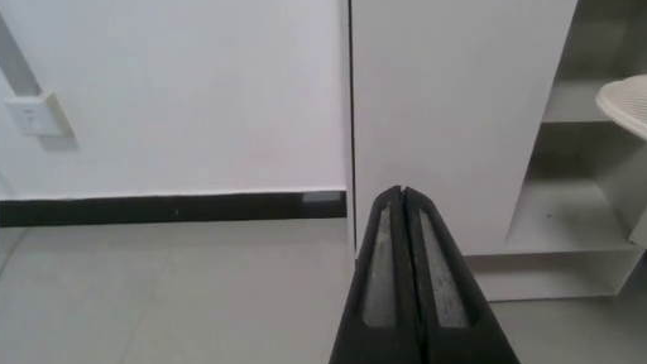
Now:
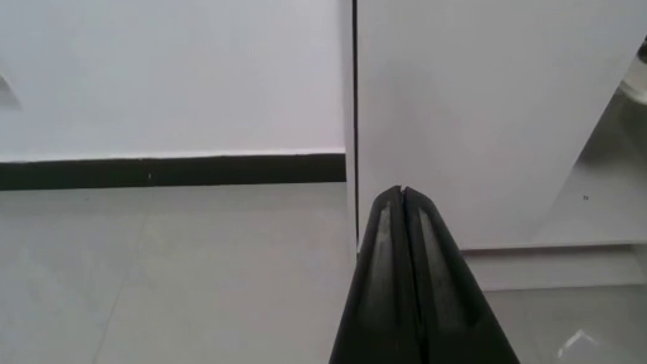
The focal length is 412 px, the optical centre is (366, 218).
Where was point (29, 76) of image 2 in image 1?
[91, 126]
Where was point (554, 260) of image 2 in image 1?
[528, 276]
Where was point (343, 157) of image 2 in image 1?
[343, 193]
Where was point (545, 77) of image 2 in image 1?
[490, 103]
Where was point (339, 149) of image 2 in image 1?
[340, 187]
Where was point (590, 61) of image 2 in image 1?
[521, 91]
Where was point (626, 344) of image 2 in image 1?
[597, 346]
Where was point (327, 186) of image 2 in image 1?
[330, 221]
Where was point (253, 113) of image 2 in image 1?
[269, 155]
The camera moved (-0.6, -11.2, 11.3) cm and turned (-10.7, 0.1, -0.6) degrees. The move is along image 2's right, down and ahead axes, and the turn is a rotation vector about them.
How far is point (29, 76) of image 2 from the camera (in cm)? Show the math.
Match in image 1: (91, 126)
Lens distortion: small
Without the rotation = (91, 126) rotated by (10.7, -0.1, 0.6) degrees = (74, 37)
Disparity in x = 74 - 29 = 45 px
Pixels from centre = 74 - 366 = -292 px
Depth = (focal length * move right - pixels from centre * move ahead) / disparity = (412 * (-0.6) - (-292) * 11.3) / 45 = (-247.2 - (-3299.6)) / 45 = 3052.4 / 45 = 67.8 cm
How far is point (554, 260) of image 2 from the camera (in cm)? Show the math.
Match in image 1: (528, 276)
Lens distortion: small
Without the rotation = (528, 276) rotated by (10.7, -0.1, 0.6) degrees = (525, 200)
Disparity in y = 200 - 260 = -60 px
Pixels from centre = 200 - 218 = -18 px
Depth = (focal length * move down - pixels from centre * move ahead) / disparity = (412 * (-11.2) - (-18) * 11.3) / (-60) = (-4614.4 - (-203.4)) / (-60) = -4411 / (-60) = 73.5 cm
